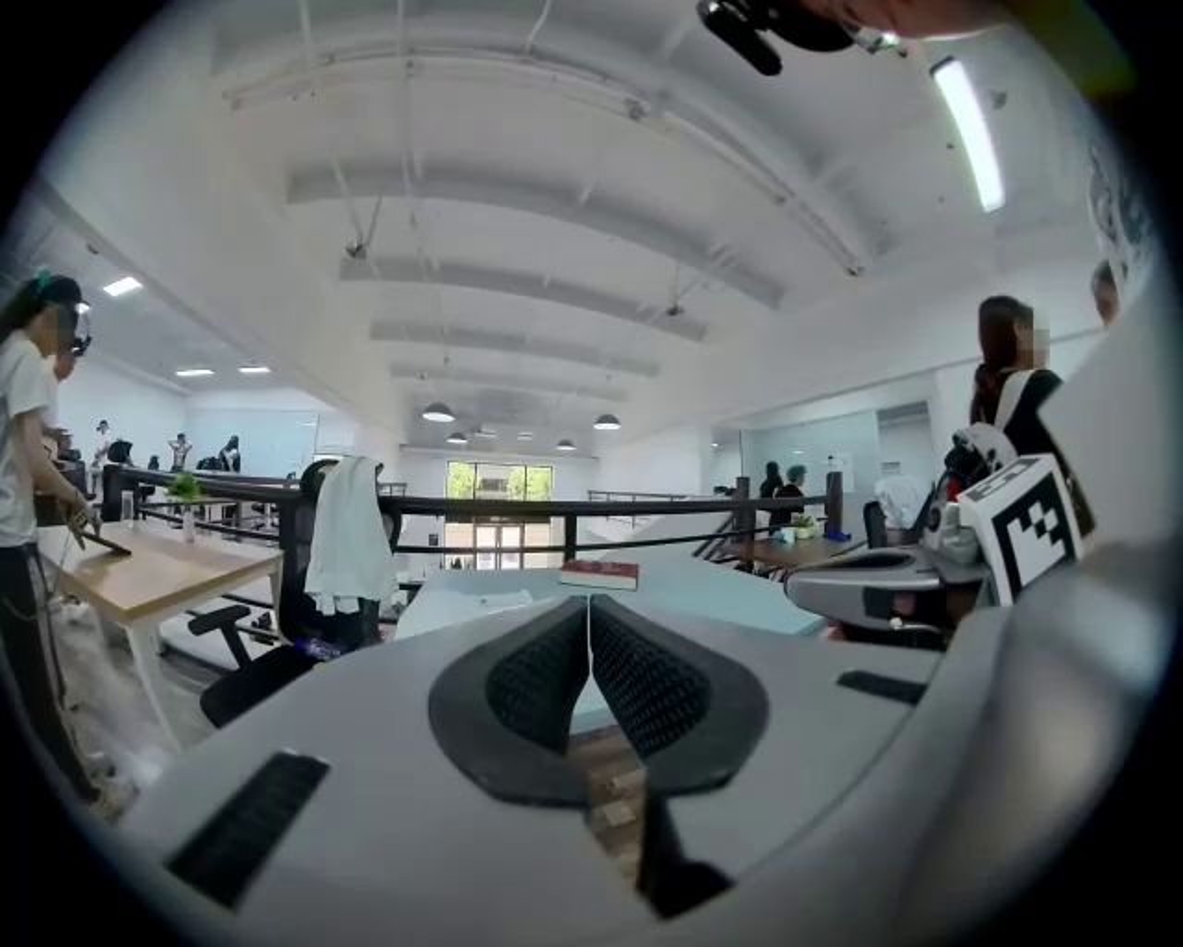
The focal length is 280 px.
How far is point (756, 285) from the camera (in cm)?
295.8
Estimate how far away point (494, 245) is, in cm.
263.9
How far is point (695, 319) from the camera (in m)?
4.003
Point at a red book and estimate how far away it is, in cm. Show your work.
Position in the image: (601, 576)
Edge pixels: (561, 573), (638, 577)
Size in pixels = sqrt((638 - 561)^2 + (577 - 573)^2) = 77 px
True size ≈ 27.1 cm
Distance from the camera = focal length * true size / size in pixels = 280 * 27.1 / 77 = 98.5 cm
